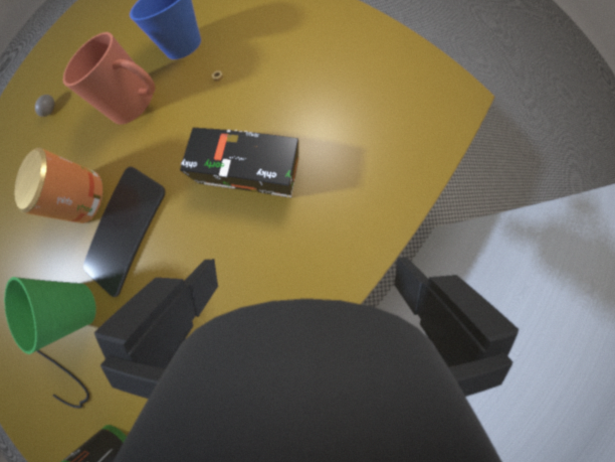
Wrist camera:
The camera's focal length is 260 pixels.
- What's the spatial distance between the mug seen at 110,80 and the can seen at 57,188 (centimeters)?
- roughly 13.4 centimeters
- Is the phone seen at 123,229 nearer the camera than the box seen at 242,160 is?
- no
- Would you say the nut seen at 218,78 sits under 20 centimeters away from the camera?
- no
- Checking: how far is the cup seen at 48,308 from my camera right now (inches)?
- roughly 6.5 inches
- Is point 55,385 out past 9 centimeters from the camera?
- yes
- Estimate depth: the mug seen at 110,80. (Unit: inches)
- roughly 7.7 inches
